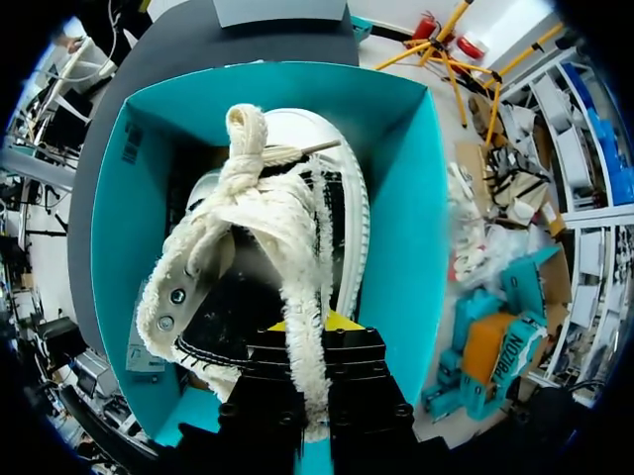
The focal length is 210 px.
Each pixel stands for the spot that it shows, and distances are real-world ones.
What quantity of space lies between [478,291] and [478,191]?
63.8 centimetres

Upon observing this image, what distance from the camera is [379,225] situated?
217 mm

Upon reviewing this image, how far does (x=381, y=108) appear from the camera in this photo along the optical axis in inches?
6.68

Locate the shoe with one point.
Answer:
(263,223)

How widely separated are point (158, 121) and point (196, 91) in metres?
0.075

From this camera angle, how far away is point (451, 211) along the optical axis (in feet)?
3.362

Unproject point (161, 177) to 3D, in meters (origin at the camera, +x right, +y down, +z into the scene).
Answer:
(-0.189, -0.069, 0.198)

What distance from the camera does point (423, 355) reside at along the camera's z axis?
0.399 feet

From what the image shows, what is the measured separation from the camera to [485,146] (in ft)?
3.479

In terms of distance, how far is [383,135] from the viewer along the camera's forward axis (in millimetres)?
214

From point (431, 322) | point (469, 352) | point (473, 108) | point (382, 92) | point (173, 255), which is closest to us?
point (173, 255)

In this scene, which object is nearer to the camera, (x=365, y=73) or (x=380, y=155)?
(x=365, y=73)

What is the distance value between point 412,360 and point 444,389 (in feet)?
5.005

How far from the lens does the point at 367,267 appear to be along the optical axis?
234 mm

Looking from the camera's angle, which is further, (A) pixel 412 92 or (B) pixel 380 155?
(B) pixel 380 155

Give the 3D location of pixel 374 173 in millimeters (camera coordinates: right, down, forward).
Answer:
(69, -72, 236)

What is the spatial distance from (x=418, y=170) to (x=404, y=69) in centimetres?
166.1

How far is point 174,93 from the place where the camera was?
12.7 cm
